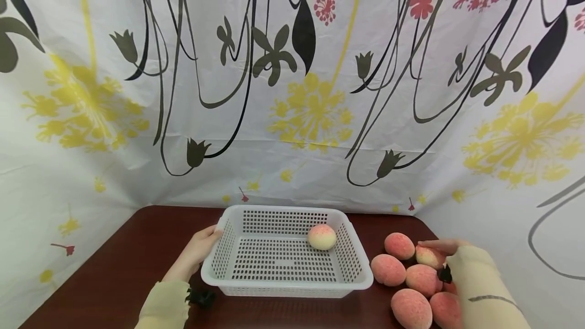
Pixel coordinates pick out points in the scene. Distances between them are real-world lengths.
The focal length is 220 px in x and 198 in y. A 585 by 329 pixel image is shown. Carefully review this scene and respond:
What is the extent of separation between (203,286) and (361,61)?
0.675 m

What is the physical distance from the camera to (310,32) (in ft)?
1.711

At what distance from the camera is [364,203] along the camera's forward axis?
77.2 centimetres

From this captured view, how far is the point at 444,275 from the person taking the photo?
46.8cm

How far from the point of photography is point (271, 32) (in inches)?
20.19

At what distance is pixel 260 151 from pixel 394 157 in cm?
42.1

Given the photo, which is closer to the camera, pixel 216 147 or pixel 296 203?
pixel 216 147

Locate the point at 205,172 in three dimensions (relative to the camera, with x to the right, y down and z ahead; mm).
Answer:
(-265, 30, 705)

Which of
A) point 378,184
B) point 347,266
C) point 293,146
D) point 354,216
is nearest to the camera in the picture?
point 347,266

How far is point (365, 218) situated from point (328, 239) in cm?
39.8

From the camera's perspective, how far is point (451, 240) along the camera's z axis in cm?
51.5

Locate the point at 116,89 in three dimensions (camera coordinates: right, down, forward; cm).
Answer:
(-38.1, -18.6, 48.6)

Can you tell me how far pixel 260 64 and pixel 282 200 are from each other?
1.531 feet

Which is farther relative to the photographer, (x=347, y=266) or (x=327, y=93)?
(x=327, y=93)

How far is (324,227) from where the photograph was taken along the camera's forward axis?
2.002ft

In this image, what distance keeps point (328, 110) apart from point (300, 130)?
0.101 m

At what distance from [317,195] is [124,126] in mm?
596

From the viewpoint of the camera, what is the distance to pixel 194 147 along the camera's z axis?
0.627 metres

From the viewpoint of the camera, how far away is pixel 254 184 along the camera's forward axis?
72.6cm

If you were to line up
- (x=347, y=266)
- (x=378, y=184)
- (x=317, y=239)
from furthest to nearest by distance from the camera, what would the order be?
(x=378, y=184)
(x=317, y=239)
(x=347, y=266)

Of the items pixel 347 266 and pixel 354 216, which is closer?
pixel 347 266

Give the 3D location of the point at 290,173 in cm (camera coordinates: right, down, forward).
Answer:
(0.9, 3.5, 70.2)

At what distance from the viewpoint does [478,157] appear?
1.846ft
